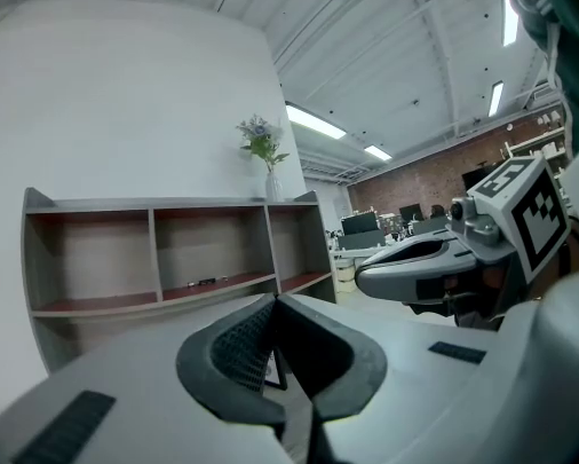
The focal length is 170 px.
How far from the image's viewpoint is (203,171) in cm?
52.8

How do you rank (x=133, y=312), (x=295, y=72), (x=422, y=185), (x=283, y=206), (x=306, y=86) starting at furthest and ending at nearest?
(x=422, y=185) > (x=306, y=86) > (x=295, y=72) > (x=283, y=206) > (x=133, y=312)

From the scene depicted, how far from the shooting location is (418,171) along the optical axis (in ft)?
12.711

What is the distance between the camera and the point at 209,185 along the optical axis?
0.541m

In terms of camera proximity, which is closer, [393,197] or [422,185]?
[422,185]

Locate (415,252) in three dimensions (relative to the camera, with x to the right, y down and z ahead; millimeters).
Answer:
(136, 25, 168)

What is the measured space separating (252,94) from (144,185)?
699mm

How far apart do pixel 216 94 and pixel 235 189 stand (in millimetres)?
465

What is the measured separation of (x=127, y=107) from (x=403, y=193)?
5.359 metres

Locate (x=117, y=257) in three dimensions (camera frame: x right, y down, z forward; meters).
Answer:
(-0.455, 0.082, 0.337)

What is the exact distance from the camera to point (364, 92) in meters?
1.950

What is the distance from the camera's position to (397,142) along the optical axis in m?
3.621

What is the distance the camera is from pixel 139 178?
391 millimetres

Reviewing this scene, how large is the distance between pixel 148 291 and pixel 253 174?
546mm

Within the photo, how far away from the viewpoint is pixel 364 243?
2635mm

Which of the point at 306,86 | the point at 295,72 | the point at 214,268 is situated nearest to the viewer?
the point at 214,268

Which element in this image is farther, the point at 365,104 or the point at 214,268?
the point at 365,104

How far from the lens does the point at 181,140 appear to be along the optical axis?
1.579 feet

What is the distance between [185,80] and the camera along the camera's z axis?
489 mm

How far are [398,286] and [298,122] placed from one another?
2.182 metres

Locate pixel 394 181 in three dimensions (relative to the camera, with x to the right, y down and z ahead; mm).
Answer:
(2955, -1341, 4363)

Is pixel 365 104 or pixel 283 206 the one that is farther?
pixel 365 104

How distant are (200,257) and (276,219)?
335 mm
